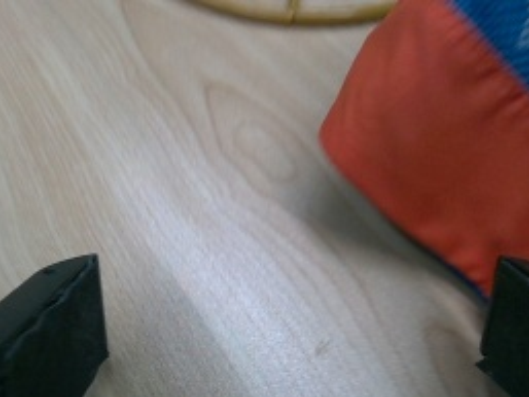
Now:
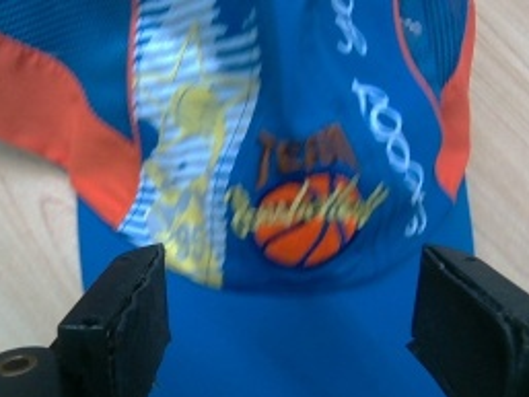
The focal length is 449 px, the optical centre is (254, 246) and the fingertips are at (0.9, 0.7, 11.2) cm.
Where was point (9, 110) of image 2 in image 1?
[440, 179]
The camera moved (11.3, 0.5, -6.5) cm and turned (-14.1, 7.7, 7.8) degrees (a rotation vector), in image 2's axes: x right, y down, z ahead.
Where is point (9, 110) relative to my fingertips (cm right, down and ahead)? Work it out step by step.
Same point in image 1: (440, 179)
Lens distortion: small
With the camera's turn undone = (440, 179) rotated by (14.1, -7.7, -7.8) degrees = (365, 43)
Parallax in x = 365 - 9 = 356 px
Pixels from centre = 365 - 254 = 111 px
Depth = (focal length · move right - pixels from centre · move ahead) / parallax = (449 · 11.3 - 111 · (-6.5)) / 356 = (5073.7 - (-721.5)) / 356 = 5795.2 / 356 = 16.3 cm
Right of the camera = (x - centre x) · depth / focal length = (9 - 254) · 16.3 / 449 = -8.9 cm
Down from the camera = (y - centre y) · depth / focal length = (110 - 246) · 16.3 / 449 = -4.9 cm
Offset = (right, down, depth) - fingertips = (-8.9, -4.9, 16.3) - (0.9, 0.7, 11.2) = (-9.8, -5.6, 5.1) cm
Would closing now pinch that exact spot? no
